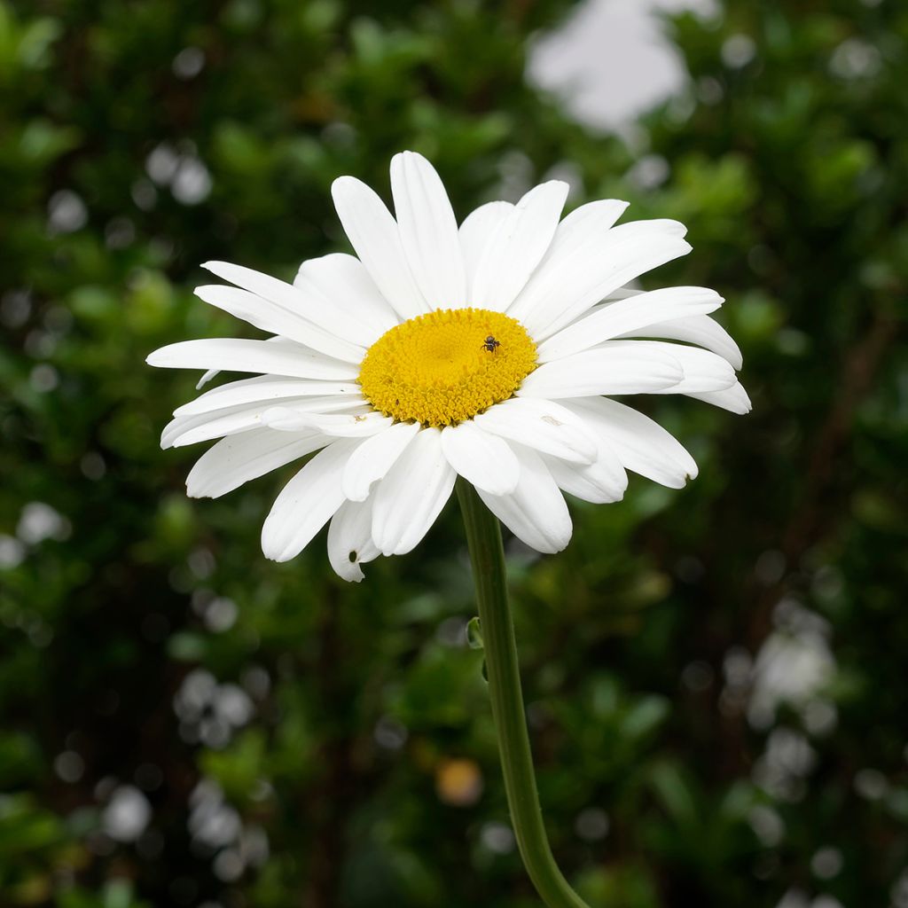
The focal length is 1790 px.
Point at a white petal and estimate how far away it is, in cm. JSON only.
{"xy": [253, 357], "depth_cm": 23.2}
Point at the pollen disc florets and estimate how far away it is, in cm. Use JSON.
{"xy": [446, 365], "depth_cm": 22.1}
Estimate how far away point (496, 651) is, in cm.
21.2
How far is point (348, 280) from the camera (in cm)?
25.8
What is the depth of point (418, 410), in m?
0.225
